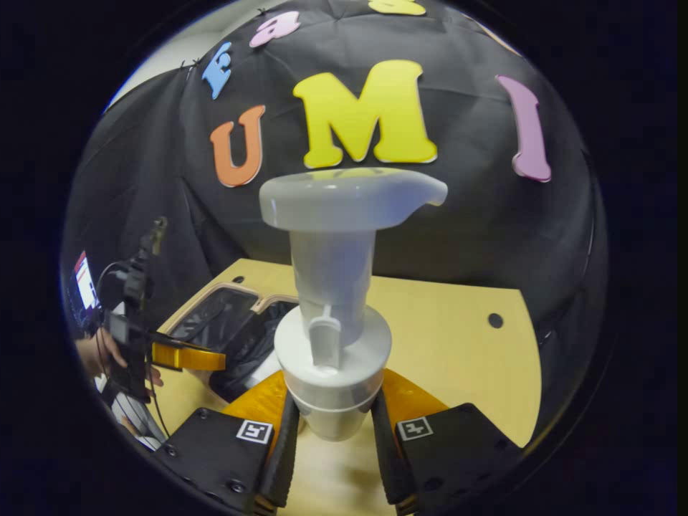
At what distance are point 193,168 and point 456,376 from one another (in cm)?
119.6

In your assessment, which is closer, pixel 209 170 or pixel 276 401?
pixel 276 401

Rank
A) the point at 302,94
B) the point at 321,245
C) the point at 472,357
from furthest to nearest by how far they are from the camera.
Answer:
the point at 302,94, the point at 472,357, the point at 321,245

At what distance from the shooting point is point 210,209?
837 mm

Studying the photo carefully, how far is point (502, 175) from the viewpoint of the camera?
38.4 centimetres

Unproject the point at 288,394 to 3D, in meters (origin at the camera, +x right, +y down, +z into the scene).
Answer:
(-0.029, 0.082, 0.098)

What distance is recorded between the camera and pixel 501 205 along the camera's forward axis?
0.427m

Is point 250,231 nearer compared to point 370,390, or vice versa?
point 370,390

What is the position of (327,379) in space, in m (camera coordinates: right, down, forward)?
(-0.006, 0.050, 0.071)

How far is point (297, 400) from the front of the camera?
0.089m

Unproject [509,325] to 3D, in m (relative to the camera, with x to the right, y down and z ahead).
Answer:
(0.406, 0.184, 0.421)

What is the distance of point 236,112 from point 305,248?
2.714ft

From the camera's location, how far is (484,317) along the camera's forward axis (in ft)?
1.526

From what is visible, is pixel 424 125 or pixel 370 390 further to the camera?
pixel 424 125

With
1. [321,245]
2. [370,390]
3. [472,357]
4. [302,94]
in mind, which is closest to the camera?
[321,245]

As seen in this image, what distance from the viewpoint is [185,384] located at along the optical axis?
0.358 metres

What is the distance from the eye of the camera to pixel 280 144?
0.578 metres

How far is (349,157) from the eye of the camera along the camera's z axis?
527 mm

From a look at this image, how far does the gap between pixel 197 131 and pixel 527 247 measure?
1.240 metres

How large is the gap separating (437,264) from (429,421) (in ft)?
1.899

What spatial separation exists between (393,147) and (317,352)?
0.535m

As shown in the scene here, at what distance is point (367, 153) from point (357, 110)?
13.9 cm

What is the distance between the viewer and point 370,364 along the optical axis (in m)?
0.077
